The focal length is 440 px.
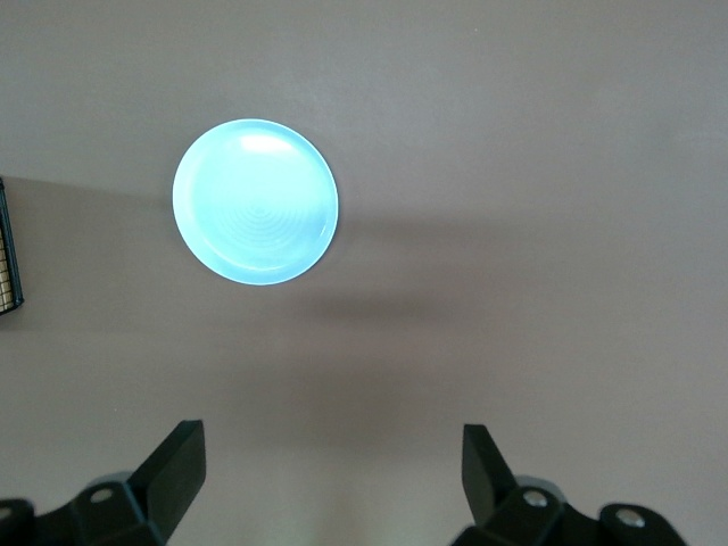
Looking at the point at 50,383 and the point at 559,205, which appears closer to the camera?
the point at 559,205

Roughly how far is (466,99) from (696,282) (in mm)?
369

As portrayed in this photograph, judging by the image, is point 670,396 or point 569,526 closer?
point 569,526

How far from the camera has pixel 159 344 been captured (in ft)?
1.82

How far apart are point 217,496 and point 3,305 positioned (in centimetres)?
36.6

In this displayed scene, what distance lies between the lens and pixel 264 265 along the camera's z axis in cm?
52.6

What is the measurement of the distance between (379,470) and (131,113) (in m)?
0.54

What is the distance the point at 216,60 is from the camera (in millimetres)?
471

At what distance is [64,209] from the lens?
1.672 feet

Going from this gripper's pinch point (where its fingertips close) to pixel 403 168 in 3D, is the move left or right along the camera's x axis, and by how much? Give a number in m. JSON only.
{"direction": "right", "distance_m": 0.052}

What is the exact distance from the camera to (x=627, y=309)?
55.2 centimetres

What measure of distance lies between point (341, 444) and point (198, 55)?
504 millimetres

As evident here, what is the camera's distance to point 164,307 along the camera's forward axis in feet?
1.78

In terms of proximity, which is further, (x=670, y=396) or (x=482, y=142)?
(x=670, y=396)

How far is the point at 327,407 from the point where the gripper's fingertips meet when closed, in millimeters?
434

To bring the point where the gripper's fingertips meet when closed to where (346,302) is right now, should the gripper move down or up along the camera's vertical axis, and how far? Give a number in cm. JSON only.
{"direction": "up", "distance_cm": 2.6}

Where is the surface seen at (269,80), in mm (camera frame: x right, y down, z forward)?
(-107, -212, 477)

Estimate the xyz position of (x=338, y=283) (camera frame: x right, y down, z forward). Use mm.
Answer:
(-35, 11, 537)

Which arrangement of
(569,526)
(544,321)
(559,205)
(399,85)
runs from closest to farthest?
(569,526), (399,85), (559,205), (544,321)

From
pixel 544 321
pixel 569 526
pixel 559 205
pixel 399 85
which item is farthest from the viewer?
pixel 544 321

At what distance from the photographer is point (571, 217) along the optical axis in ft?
1.71

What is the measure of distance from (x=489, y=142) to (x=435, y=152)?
0.206 feet

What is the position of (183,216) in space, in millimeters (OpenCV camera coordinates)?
(-209, -66, 502)

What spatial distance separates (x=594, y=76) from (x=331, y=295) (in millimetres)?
386

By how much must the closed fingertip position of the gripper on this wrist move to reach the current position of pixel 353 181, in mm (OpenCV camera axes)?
(-5, -167, 343)

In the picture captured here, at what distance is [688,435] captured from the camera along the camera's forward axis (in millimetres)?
601

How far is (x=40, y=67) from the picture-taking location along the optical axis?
0.47m
